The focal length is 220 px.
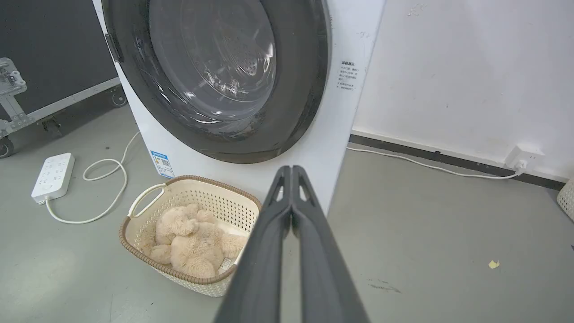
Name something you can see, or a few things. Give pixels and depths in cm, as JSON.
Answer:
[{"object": "small yellow scrap", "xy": [494, 264], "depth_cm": 59.9}, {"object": "white wall", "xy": [471, 67], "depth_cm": 72.3}]

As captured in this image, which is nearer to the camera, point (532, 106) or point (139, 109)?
point (139, 109)

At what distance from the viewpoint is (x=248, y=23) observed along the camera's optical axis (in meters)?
0.413

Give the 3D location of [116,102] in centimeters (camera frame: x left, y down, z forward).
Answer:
(96.2, -31.7, 122.0)

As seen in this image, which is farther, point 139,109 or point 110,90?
point 110,90

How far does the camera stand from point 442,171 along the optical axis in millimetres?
912

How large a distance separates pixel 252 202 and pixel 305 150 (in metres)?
0.200

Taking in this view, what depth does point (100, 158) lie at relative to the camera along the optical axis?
0.892 m

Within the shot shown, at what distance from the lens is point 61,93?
922mm

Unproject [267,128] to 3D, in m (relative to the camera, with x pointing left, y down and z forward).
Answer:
(0.037, -0.061, 0.442)

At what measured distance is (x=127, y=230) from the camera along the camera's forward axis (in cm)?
48.6

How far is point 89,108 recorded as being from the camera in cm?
122.4

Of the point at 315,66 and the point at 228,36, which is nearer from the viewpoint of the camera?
the point at 315,66

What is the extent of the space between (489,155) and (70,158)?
1.695 meters

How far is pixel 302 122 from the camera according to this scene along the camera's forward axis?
39.6cm

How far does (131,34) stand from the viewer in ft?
1.501

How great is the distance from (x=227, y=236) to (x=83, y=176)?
68.3 cm

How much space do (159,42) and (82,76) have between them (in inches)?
33.18
